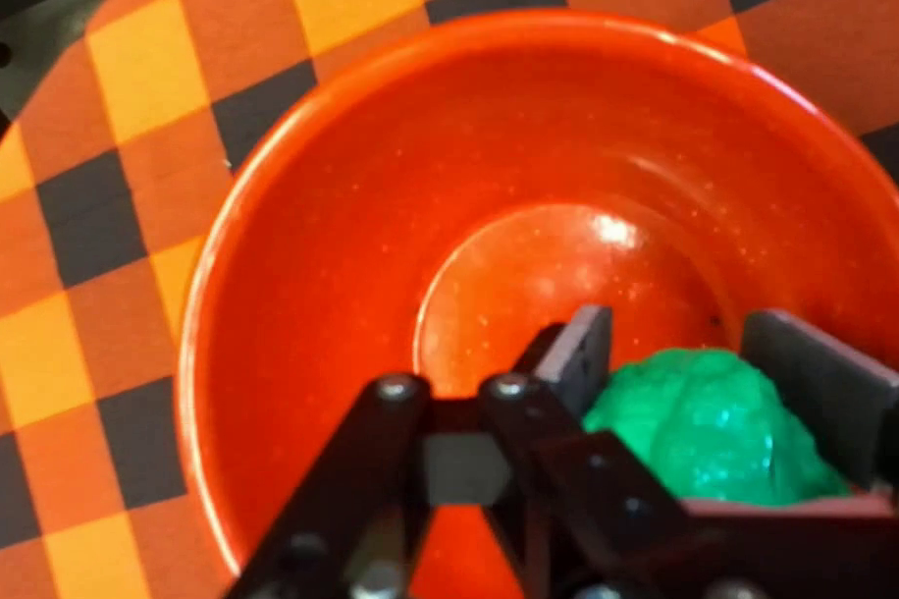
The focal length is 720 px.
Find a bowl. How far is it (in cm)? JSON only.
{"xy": [555, 162], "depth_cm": 18.8}
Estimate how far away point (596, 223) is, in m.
0.198
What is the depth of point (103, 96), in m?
0.253
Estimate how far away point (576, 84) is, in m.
0.163
